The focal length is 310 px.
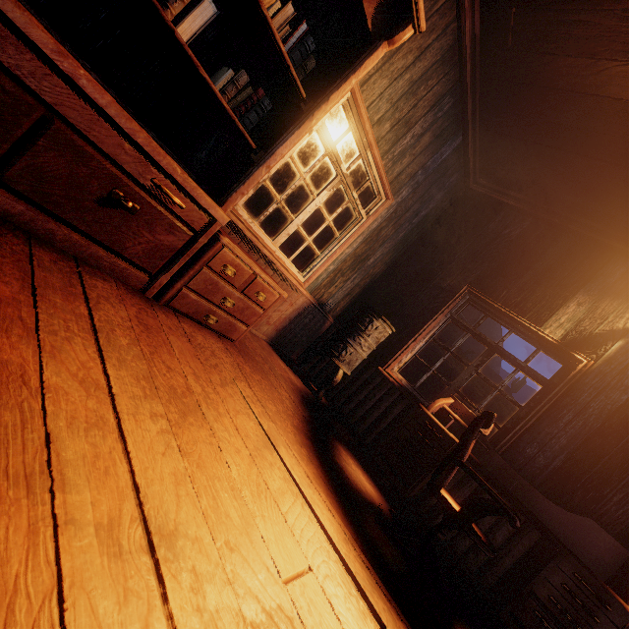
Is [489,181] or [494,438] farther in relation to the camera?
[489,181]

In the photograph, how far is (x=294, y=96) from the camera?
2229 mm

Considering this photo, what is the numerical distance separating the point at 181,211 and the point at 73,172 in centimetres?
57

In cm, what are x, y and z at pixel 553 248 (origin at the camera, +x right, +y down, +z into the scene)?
(306, -85, 402)

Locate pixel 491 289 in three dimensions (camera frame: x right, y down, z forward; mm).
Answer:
(2333, -330, 4137)

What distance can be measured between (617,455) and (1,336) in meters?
4.56

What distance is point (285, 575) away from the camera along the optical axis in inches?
45.8

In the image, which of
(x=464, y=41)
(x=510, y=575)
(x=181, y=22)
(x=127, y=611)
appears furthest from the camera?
(x=464, y=41)

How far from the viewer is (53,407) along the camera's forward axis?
0.95 metres

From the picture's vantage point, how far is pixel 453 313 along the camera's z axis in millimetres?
4203

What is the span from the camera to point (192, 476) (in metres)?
1.19

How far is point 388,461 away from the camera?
10.4ft

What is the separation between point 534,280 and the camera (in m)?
3.96

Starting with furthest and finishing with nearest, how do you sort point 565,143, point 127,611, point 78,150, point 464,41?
1. point 565,143
2. point 464,41
3. point 78,150
4. point 127,611

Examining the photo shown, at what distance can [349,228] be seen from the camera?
393 cm

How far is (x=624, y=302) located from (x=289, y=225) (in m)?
3.79

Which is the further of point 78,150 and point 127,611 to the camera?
point 78,150

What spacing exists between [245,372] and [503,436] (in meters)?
2.85

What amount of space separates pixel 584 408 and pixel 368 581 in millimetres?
3075

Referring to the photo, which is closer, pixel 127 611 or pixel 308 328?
pixel 127 611

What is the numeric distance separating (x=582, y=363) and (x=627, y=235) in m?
1.66

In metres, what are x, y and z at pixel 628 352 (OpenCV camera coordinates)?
(3.28, 0.40, 3.29)

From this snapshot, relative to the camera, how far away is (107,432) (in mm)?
1037
